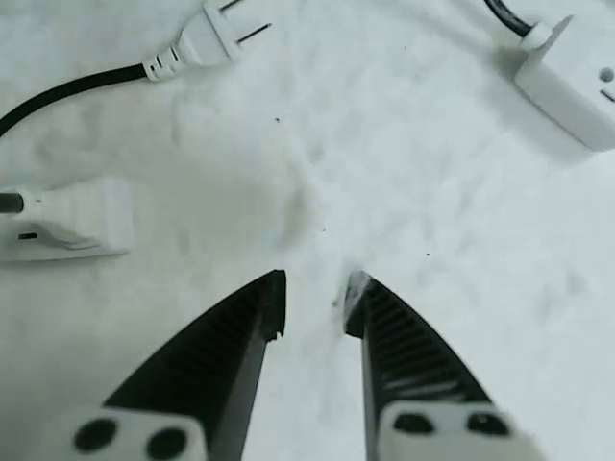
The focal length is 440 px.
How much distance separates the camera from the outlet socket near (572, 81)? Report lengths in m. 0.160
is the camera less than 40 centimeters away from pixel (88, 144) yes
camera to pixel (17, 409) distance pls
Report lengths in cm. 17.1
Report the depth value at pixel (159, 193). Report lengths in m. 0.177
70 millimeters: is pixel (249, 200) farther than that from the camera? yes
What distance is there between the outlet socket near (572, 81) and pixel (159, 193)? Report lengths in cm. 16.2
